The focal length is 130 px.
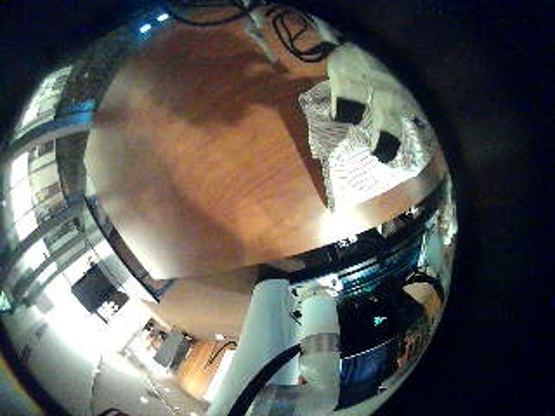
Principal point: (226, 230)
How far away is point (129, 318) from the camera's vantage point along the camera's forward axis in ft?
13.936

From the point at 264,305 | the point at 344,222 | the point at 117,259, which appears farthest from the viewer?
the point at 264,305

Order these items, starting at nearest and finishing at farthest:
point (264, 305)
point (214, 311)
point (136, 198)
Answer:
point (136, 198)
point (264, 305)
point (214, 311)

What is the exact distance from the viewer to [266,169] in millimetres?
160

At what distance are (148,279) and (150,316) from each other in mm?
4946

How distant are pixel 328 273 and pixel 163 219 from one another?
411mm

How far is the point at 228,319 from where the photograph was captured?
213.2 cm

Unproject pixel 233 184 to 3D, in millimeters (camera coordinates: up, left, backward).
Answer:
(69, -11, -187)

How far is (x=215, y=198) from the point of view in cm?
20.9

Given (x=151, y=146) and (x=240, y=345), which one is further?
(x=240, y=345)

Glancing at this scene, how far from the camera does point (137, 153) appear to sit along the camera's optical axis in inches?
8.56

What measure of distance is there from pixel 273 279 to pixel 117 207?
1.223 m

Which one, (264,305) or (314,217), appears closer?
(314,217)

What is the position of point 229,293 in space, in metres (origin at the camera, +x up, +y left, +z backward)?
(-0.847, -0.052, -1.634)

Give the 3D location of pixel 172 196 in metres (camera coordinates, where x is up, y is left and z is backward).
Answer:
(0.067, 0.105, -0.239)

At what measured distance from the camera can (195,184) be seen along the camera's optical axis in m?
0.209

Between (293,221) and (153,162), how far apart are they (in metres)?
0.273

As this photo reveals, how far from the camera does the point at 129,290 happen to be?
3.229 feet

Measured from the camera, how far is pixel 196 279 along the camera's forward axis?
174.6 centimetres

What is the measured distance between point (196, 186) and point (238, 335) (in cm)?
337.6

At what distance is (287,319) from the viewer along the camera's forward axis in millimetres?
746

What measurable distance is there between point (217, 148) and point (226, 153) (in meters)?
0.015
